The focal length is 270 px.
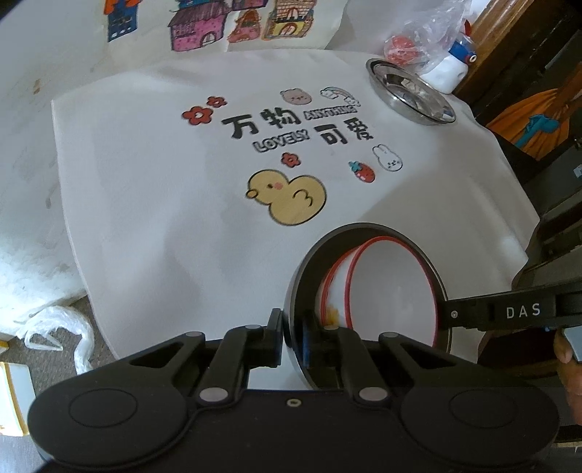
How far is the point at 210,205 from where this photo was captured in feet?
0.69

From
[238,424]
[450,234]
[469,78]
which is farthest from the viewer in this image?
[469,78]

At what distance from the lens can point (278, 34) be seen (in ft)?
1.04

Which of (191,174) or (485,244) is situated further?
(485,244)

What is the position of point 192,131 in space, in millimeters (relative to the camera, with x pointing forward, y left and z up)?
(232, 97, 115)

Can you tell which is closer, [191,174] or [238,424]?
[238,424]

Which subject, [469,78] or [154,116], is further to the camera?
[469,78]

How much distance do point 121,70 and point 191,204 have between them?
233 mm

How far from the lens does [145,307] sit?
0.16 meters

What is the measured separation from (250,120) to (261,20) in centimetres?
19.1

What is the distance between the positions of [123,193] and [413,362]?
0.743ft

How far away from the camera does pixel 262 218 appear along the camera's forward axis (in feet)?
0.72

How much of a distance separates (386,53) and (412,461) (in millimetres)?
623

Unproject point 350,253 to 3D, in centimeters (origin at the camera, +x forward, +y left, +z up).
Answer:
(15.3, -3.2, -0.1)

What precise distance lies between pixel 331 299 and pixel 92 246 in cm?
17.7

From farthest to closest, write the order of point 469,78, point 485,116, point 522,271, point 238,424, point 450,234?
point 485,116 > point 469,78 > point 522,271 > point 450,234 > point 238,424

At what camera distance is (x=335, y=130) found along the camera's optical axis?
29.2 cm

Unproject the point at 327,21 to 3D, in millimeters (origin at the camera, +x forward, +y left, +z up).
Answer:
(328, -56, 381)

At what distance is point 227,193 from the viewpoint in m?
0.22

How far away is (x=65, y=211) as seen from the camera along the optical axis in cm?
16.7

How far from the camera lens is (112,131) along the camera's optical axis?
20.4 cm

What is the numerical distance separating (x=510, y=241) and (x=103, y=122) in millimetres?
563

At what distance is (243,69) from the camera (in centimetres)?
29.5
